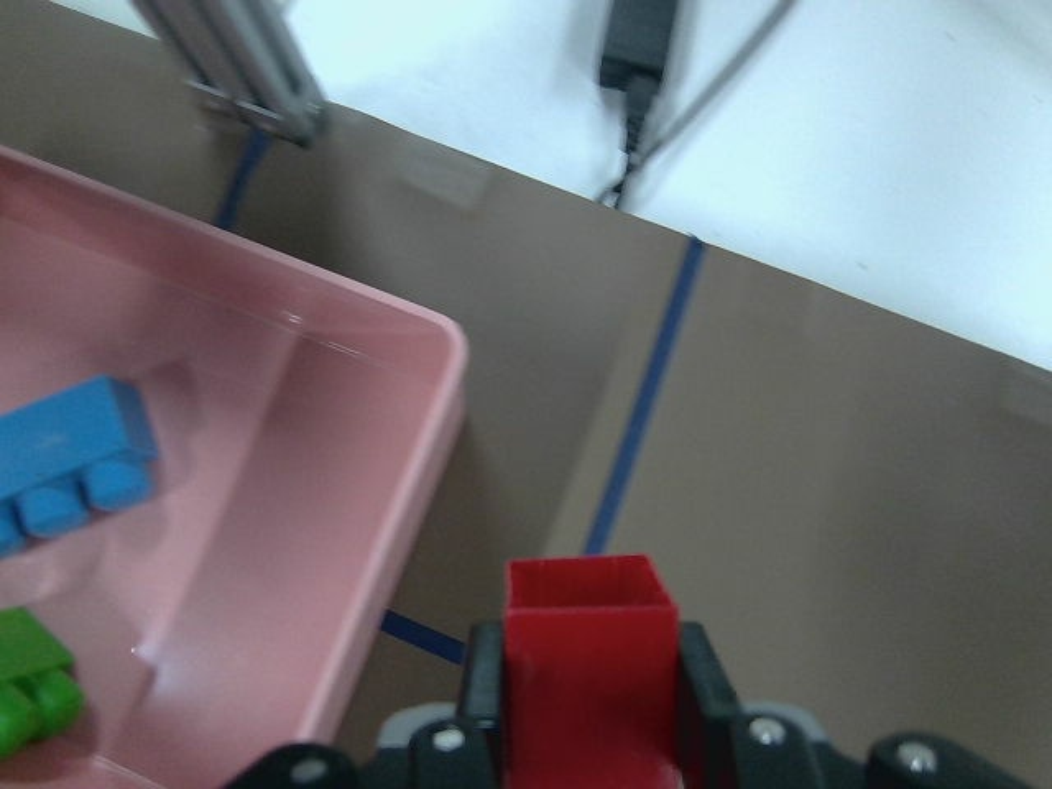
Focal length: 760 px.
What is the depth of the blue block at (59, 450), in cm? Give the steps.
Actual size ≈ 5.9 cm
Endpoints: (40, 400), (87, 519)
Apparent size = sqrt((87 - 40)^2 + (519 - 400)^2) = 128 px
Distance from the camera = focal length * actual size / apparent size = 760 * 5.9 / 128 = 35.0 cm
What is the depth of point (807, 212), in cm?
42.8
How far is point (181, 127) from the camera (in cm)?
41.5
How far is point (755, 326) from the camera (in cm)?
38.6
